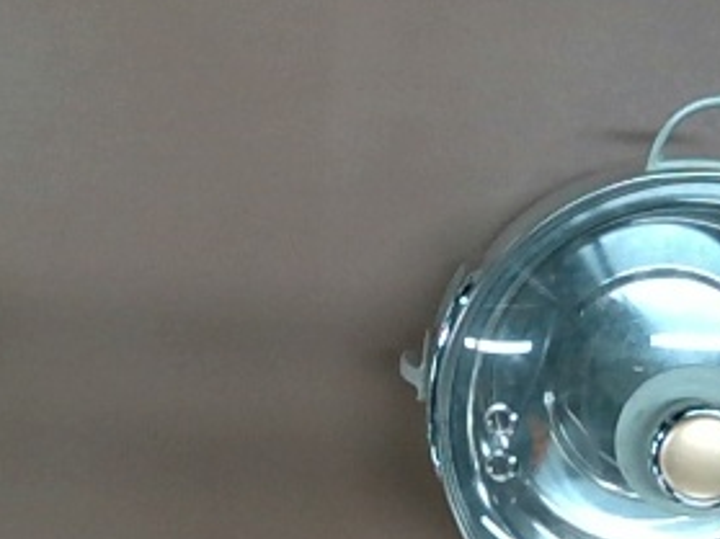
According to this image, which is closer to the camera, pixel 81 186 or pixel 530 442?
pixel 530 442

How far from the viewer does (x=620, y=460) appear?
0.437 m

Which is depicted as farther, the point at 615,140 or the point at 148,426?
the point at 148,426

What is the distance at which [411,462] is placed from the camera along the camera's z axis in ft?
2.005

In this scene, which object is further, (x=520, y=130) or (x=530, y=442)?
(x=520, y=130)

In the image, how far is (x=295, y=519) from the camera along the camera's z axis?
2.056ft

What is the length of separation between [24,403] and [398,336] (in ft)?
0.796

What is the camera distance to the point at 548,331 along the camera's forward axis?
558mm

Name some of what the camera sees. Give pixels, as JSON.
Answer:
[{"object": "glass lid", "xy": [687, 450]}]

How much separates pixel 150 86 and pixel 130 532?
0.279 metres

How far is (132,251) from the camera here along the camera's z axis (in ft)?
2.078

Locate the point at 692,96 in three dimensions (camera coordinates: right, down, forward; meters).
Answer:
(0.194, -0.100, 0.567)

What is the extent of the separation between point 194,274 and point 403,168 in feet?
0.473

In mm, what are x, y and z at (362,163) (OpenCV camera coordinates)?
(3, -62, 604)

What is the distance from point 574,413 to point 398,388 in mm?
110

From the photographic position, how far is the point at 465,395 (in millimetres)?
496

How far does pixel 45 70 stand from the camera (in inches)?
25.01

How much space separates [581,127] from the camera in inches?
22.82
